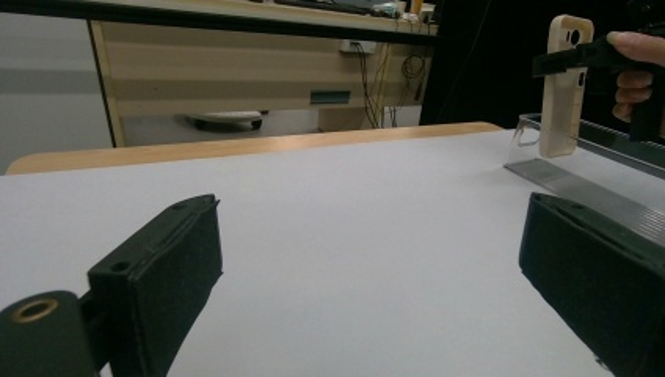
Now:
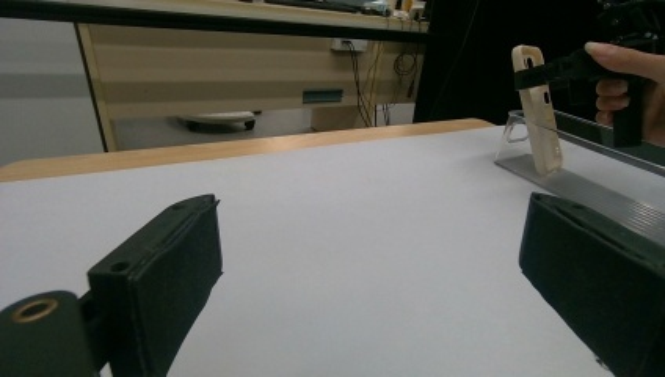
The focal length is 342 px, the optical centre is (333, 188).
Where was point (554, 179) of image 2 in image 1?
[565, 184]
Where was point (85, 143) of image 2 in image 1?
[94, 139]
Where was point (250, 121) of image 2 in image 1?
[256, 121]
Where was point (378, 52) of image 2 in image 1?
[387, 54]
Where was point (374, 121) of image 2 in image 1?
[380, 123]
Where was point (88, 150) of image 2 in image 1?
[98, 145]
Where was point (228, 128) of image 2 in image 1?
[234, 127]
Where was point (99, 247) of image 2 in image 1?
[108, 240]
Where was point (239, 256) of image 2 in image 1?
[246, 253]
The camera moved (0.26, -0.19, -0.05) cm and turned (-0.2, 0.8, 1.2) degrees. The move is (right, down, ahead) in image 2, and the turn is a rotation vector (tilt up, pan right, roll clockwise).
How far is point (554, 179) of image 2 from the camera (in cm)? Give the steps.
Match in image 1: (565, 184)
Lens distortion: small
Corrected for the turn = (565, 184) rotated by (0.2, -0.8, -1.2) degrees = (558, 178)
Disparity in x = 558 - 554 = 4 px, too small to triangulate
Depth by eye: about 43.0 cm
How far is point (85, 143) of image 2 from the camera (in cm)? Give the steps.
Match in image 1: (94, 139)
Lens distortion: small
Corrected for the turn = (94, 139) rotated by (0.2, -0.8, -1.2) degrees = (86, 142)
Disparity in x = 86 - 85 = 1 px, too small to triangulate
Depth by eye: about 121.5 cm
